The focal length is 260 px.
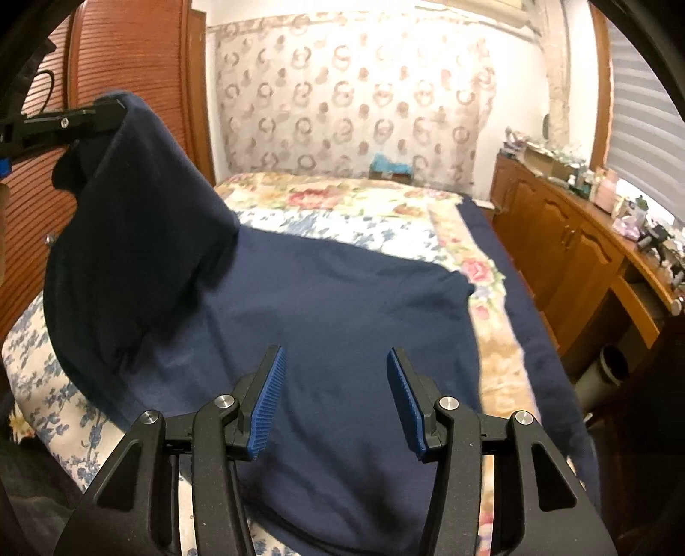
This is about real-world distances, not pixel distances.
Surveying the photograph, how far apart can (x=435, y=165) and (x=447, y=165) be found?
4.01 inches

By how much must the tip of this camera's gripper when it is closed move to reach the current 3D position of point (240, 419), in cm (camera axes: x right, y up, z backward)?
(-3.0, -0.5, 6.0)

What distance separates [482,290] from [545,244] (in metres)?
0.899

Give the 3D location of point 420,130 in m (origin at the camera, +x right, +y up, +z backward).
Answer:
(0.667, 1.209, -1.752)

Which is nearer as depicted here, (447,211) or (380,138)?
(447,211)

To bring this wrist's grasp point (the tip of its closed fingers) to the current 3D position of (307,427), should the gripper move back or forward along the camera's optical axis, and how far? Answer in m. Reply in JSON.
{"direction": "forward", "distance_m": 0.029}

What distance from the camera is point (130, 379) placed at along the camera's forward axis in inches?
6.03

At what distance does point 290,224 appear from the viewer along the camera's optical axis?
410 millimetres

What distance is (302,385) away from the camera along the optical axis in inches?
7.21

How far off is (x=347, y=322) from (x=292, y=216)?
262 mm

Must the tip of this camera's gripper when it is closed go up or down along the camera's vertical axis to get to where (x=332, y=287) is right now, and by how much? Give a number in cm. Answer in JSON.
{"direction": "up", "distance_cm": 3.2}

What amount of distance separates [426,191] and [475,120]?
979 mm

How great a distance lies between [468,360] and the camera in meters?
0.196

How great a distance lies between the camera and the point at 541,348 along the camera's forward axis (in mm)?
519

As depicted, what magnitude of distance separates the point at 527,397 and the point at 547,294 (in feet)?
3.390

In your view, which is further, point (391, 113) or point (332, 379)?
point (391, 113)

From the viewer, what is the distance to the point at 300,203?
121.2 centimetres

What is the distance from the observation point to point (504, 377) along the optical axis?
18.31 inches

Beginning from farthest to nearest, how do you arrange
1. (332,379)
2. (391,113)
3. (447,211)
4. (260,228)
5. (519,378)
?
(391,113)
(447,211)
(519,378)
(260,228)
(332,379)

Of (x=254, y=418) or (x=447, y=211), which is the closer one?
(x=254, y=418)

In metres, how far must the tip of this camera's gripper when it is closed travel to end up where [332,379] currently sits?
0.069

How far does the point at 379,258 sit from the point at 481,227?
3.269ft

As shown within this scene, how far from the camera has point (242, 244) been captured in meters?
0.343

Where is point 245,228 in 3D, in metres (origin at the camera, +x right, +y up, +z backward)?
(-0.138, 0.085, -0.381)

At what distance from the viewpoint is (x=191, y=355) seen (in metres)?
0.202

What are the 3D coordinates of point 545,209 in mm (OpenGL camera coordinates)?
(1213, 432, -1127)

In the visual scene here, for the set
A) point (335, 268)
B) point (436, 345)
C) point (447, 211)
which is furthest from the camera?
point (447, 211)
